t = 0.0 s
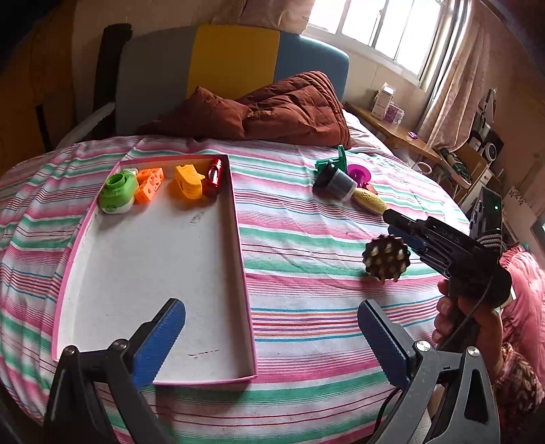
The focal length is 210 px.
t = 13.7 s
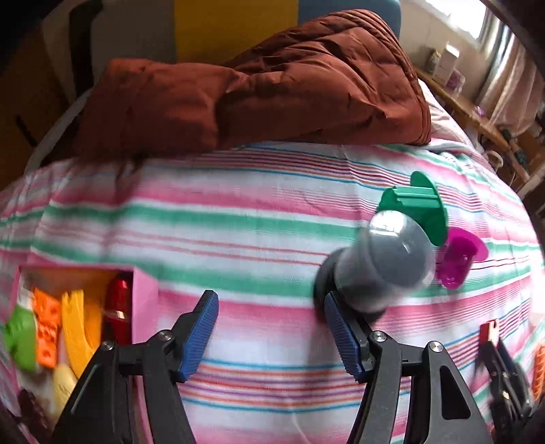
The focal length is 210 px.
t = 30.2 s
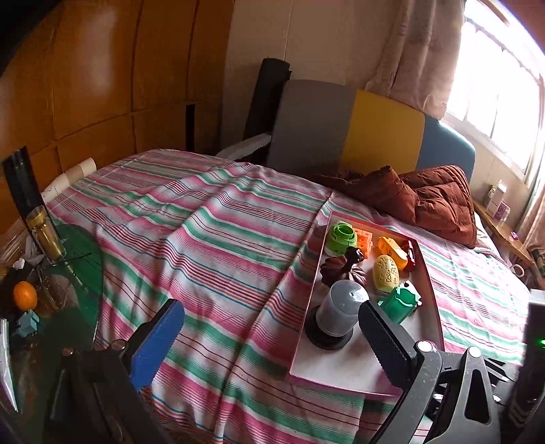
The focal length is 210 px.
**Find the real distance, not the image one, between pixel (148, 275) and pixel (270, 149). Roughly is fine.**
The direct distance between pixel (148, 275) and pixel (270, 149) works out to 967 mm.

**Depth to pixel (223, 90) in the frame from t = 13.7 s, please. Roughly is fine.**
Judging by eye, pixel (223, 90) in the frame from t = 13.7 s is 160 mm from the camera.

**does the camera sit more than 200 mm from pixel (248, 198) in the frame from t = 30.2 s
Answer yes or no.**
Yes.

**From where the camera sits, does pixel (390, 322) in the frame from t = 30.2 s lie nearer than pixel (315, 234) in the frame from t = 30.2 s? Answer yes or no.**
Yes.

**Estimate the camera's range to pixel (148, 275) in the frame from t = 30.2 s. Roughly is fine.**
Pixel (148, 275) in the frame from t = 30.2 s lies at roughly 247 mm from the camera.

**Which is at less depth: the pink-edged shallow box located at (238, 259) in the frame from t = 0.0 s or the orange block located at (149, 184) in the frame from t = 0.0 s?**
In the comparison between the pink-edged shallow box located at (238, 259) in the frame from t = 0.0 s and the orange block located at (149, 184) in the frame from t = 0.0 s, the closer to the camera is the pink-edged shallow box.

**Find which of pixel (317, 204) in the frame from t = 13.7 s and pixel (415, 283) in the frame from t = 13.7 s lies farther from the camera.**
Given pixel (317, 204) in the frame from t = 13.7 s and pixel (415, 283) in the frame from t = 13.7 s, the farther one from the lens is pixel (317, 204) in the frame from t = 13.7 s.

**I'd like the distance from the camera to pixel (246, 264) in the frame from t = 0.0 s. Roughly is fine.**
The depth of pixel (246, 264) in the frame from t = 0.0 s is 225 mm.

